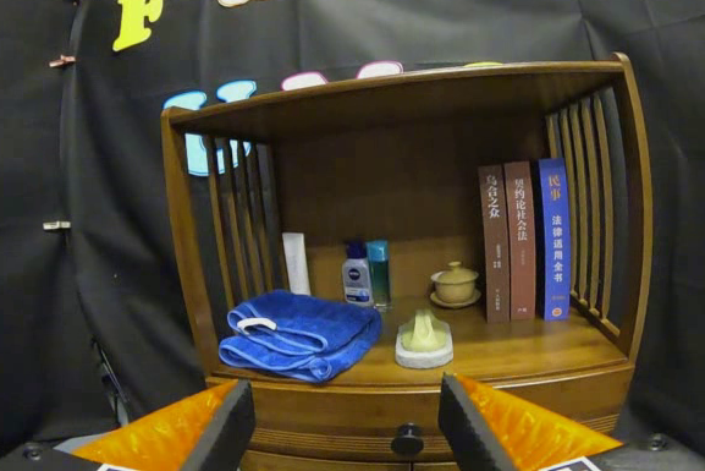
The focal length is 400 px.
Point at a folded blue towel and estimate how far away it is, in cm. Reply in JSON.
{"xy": [302, 333], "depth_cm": 49.1}
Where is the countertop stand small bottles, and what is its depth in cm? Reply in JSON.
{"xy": [359, 275], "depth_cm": 72.6}
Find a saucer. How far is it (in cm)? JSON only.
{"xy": [455, 284], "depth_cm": 64.2}
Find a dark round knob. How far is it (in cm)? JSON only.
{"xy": [406, 439], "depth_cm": 39.8}
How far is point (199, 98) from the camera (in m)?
1.138
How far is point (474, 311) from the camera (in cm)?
62.7
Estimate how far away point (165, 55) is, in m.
1.147
